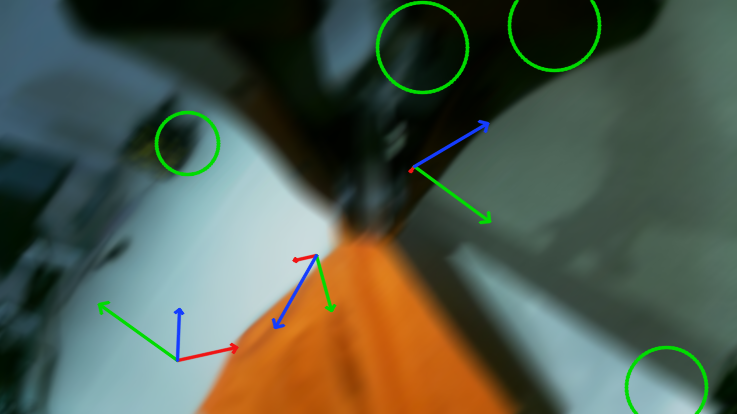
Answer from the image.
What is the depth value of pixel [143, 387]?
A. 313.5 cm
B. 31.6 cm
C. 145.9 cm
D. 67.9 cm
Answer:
B. 31.6 cm
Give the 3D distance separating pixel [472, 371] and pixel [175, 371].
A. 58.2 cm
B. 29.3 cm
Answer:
B. 29.3 cm
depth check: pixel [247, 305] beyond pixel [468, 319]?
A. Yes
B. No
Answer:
A. Yes
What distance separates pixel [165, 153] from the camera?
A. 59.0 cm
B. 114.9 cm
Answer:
A. 59.0 cm
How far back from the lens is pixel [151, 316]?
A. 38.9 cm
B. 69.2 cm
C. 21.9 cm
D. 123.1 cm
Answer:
A. 38.9 cm
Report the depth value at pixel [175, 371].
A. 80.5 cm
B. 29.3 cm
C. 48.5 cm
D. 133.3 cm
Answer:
B. 29.3 cm
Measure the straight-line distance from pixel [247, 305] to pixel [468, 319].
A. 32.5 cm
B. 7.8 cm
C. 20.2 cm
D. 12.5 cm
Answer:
C. 20.2 cm
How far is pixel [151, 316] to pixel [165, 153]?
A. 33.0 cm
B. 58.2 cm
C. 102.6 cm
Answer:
A. 33.0 cm
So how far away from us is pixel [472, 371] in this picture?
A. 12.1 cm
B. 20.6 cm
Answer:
A. 12.1 cm
